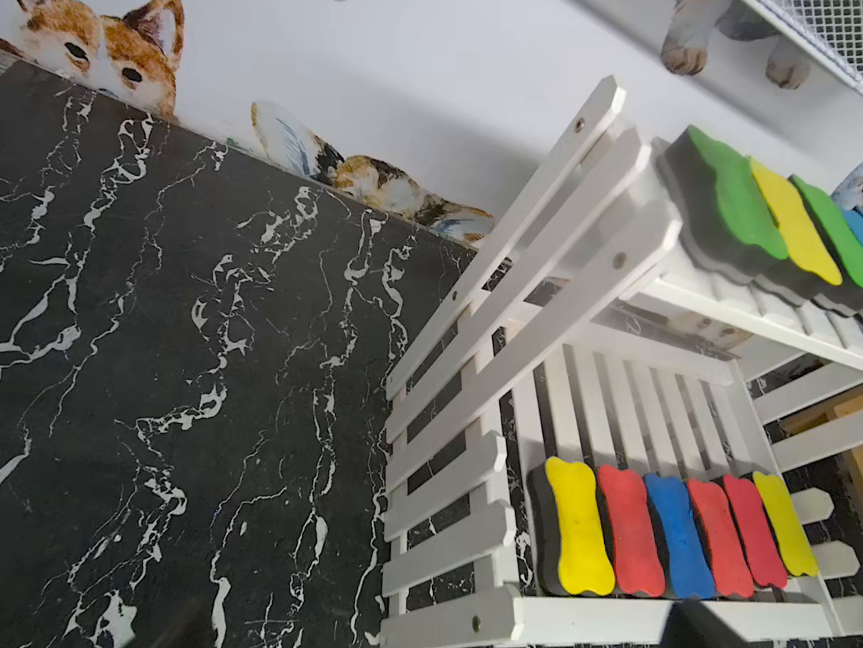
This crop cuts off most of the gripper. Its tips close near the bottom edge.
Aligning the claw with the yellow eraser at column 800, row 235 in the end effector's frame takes 6.2 inches to the right and 1.5 inches up.
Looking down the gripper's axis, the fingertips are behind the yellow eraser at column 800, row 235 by 5.8 inches.
